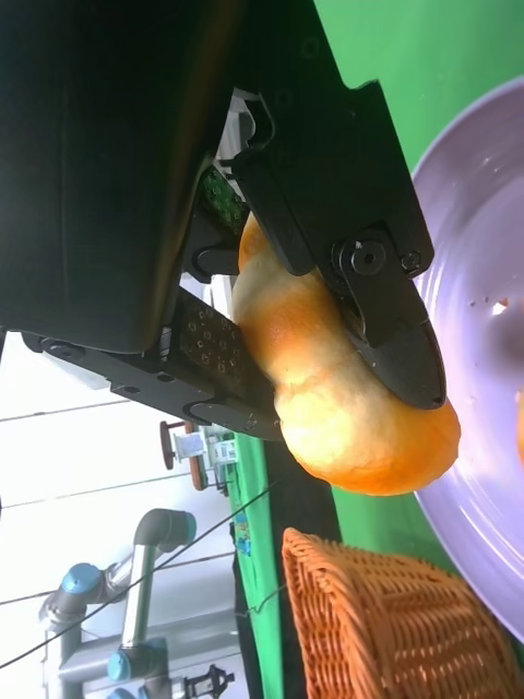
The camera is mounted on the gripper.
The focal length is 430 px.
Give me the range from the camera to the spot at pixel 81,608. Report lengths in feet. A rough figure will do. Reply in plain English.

The distance from the camera to the spot at pixel 81,608 is 5 feet.

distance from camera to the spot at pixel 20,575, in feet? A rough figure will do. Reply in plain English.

The spot at pixel 20,575 appears at a camera distance of 6 feet.

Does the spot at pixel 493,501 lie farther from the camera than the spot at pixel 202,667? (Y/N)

N

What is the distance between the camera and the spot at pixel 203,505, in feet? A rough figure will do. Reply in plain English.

From the viewpoint of this photo, the spot at pixel 203,505 is 6 feet away.

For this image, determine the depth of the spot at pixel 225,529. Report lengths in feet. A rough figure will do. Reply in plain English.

Along the camera's viewing axis, the spot at pixel 225,529 is 6 feet out.

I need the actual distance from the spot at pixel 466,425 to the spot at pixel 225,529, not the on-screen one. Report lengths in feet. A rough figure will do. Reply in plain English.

As the crow flies, the spot at pixel 466,425 to the spot at pixel 225,529 is 6 feet.

